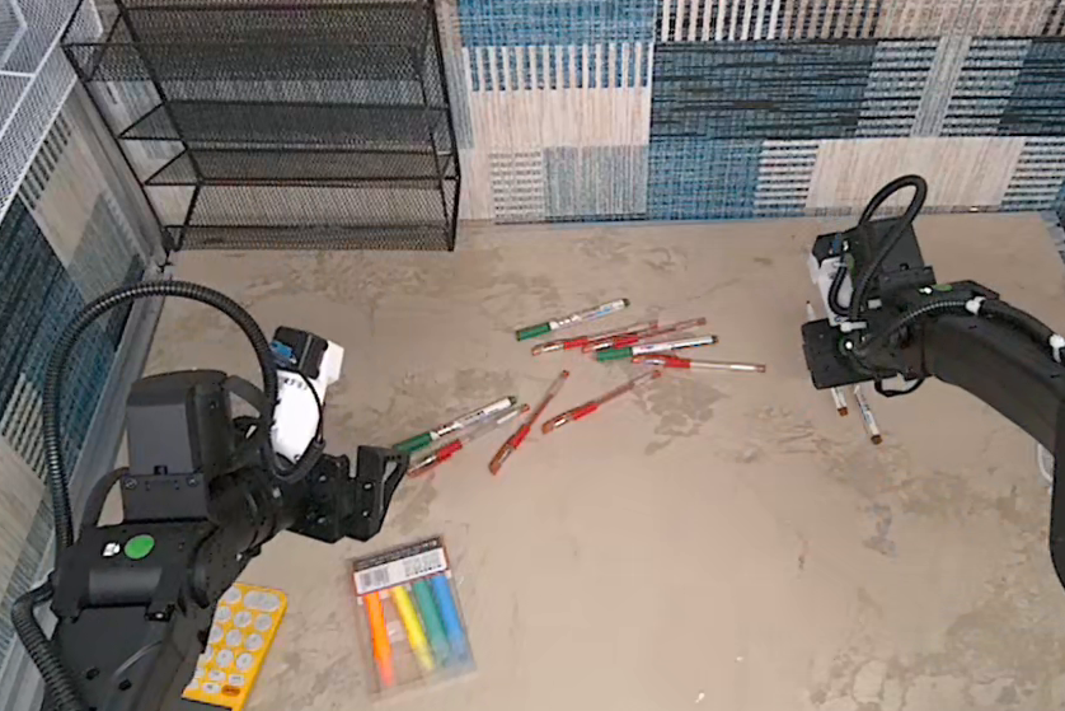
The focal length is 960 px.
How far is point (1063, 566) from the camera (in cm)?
59.0
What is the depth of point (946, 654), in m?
0.884
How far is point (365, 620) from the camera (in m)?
0.902
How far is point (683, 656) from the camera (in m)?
0.879
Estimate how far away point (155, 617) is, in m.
0.505
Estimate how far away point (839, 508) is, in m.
0.982
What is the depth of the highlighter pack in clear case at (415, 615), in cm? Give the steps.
True size ≈ 9.8 cm
Opposite edges: (362, 624), (468, 606)
Apparent size = √((468 - 362)² + (624 - 606)²) = 108 px
Depth = focal length × true size / apparent size = 960 × 9.8 / 108 = 87.1 cm
